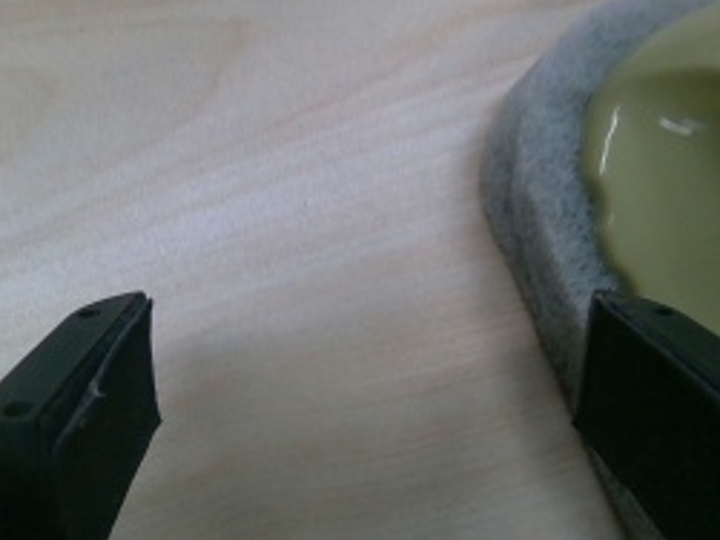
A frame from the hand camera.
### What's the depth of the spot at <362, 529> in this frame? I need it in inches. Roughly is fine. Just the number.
5

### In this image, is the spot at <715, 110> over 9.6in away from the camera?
no

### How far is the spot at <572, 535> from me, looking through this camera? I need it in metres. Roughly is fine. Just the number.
0.14

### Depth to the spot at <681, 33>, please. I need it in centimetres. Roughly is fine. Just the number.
11

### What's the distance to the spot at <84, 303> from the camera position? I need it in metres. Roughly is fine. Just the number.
0.12

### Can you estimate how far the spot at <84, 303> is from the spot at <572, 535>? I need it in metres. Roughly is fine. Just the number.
0.11

